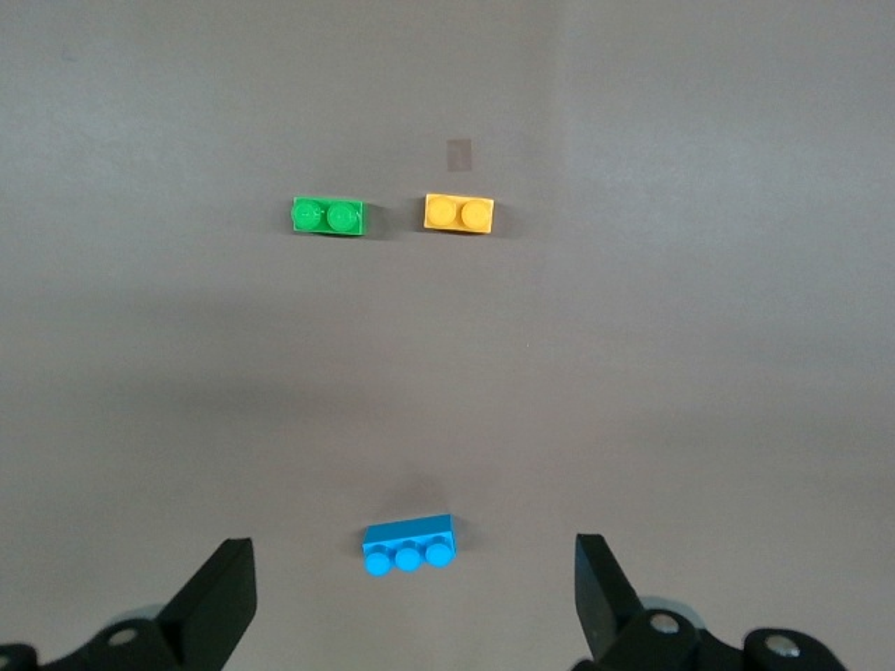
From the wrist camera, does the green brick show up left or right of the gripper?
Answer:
left
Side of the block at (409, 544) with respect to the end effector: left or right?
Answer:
left
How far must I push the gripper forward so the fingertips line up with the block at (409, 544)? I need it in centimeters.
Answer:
39.1 cm
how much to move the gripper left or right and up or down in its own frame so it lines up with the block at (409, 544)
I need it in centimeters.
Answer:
left: 3.6 cm / down: 18.7 cm
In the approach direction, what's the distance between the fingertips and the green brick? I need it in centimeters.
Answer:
33.2 cm
